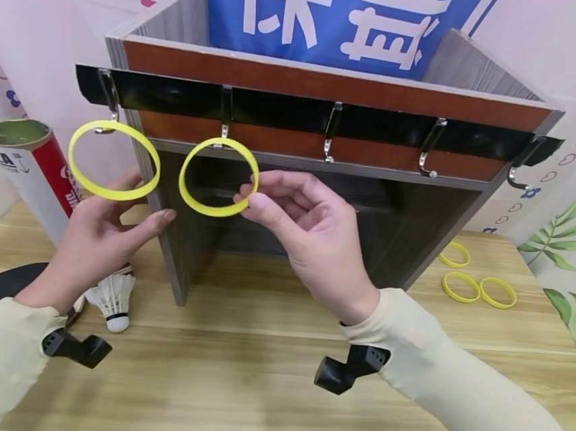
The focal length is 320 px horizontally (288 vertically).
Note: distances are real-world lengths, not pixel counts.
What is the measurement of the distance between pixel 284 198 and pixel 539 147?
0.208m

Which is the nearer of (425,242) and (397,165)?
(397,165)

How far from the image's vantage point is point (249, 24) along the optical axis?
432 millimetres

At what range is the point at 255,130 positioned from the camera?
0.265 m

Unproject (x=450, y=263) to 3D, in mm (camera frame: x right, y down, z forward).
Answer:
(322, 105, 629)

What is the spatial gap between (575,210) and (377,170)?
55.5 centimetres

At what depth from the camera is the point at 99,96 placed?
233 mm

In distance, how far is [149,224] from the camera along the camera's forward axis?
0.313 meters

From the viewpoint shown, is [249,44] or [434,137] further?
[249,44]

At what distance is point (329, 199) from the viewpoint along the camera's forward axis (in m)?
0.257

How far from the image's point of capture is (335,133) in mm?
253

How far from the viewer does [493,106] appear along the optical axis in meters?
0.235

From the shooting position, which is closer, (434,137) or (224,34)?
(434,137)

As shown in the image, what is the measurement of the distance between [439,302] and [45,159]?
63.7 centimetres

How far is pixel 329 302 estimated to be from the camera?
0.243 meters

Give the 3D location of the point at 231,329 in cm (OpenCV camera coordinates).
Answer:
(-8.3, 18.6, 47.1)

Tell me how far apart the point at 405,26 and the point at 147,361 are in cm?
57.9

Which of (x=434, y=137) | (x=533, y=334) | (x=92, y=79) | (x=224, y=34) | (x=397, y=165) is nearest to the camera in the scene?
(x=92, y=79)

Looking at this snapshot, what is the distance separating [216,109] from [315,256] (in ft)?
0.468

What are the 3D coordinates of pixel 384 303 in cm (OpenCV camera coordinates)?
(7.6, 7.7, 24.8)

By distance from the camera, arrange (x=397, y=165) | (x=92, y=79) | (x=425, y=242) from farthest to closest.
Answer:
1. (x=425, y=242)
2. (x=397, y=165)
3. (x=92, y=79)

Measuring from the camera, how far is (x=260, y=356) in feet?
1.476

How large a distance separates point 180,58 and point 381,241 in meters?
0.420
